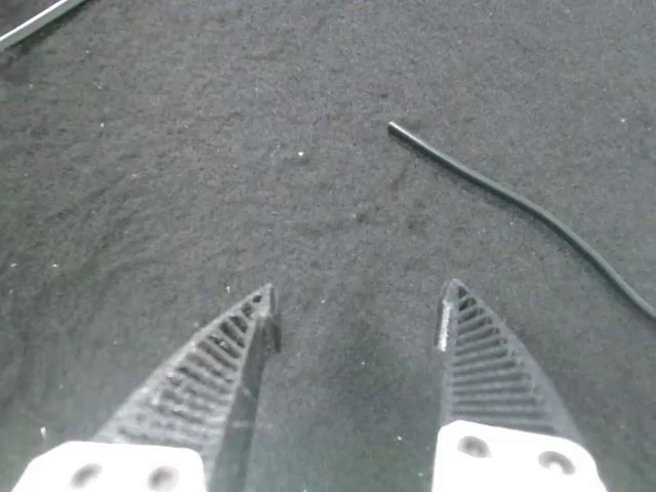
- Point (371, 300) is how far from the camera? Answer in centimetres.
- Roughly 15.8 cm
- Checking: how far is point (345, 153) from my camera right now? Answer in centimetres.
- Roughly 17.7 cm
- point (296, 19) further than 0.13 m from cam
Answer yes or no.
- Yes
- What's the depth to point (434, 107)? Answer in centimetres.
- Roughly 18.5 cm
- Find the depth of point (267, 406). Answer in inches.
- Roughly 5.7 in
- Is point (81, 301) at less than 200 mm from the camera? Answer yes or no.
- Yes
